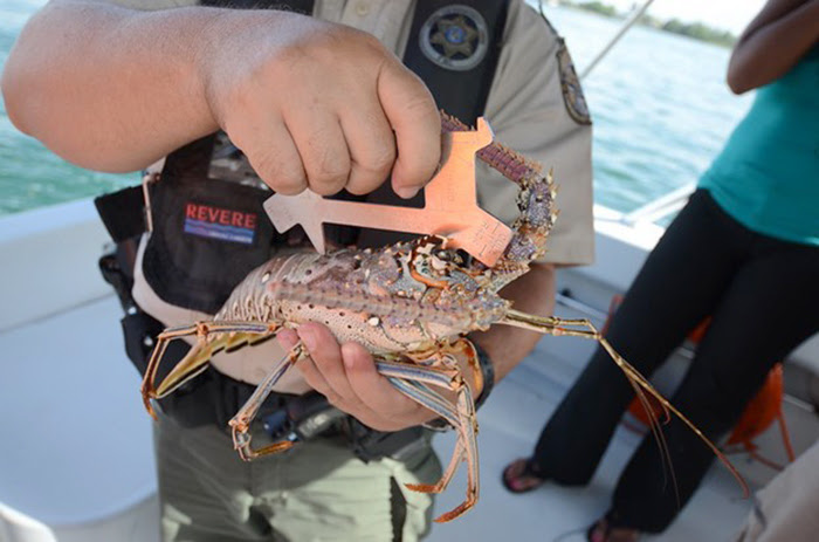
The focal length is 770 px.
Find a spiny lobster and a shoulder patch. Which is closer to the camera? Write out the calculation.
Spiny lobster: pixel (394, 317), depth: about 48.1 cm
Shoulder patch: pixel (571, 87), depth: about 61.4 cm
Compare the depths: 48.1 < 61.4
Closer: spiny lobster
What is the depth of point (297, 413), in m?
0.60
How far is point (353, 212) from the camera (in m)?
0.45
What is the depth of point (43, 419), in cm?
88.7
